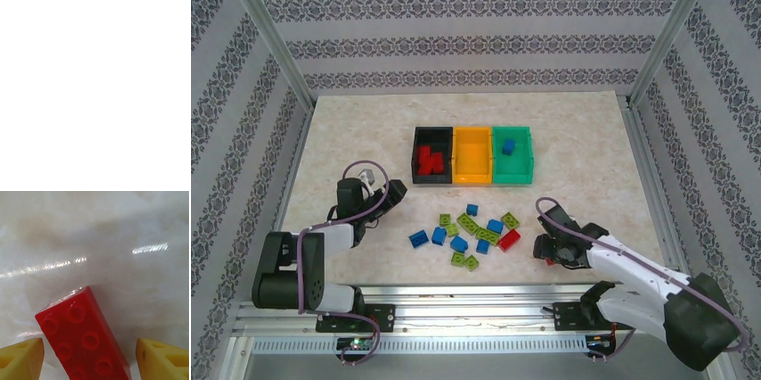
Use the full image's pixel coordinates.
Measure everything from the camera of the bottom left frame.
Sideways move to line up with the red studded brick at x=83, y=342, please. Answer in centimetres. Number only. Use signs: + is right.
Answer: -0.4
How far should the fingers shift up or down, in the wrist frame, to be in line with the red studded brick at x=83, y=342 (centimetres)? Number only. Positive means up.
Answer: 1.1
